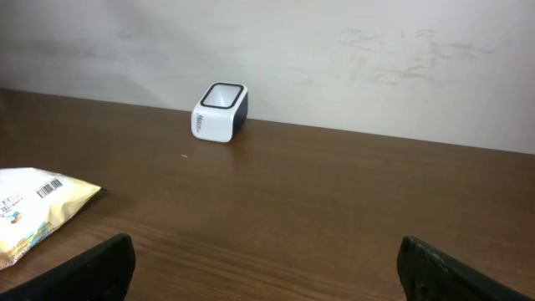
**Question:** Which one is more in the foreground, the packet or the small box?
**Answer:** packet

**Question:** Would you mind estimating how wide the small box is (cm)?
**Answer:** 11

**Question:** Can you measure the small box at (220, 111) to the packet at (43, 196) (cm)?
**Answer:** 30

